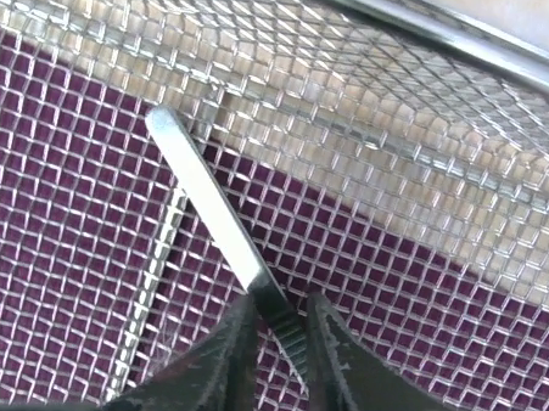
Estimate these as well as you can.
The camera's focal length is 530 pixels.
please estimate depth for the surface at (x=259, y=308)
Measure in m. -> About 0.149m.
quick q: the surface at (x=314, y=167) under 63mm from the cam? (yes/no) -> No.
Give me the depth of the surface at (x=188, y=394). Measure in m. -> About 0.078m.
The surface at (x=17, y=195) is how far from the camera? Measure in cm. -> About 15.2cm.
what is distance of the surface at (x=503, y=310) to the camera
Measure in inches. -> About 5.9in.
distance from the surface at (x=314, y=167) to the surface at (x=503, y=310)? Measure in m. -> About 0.070m.
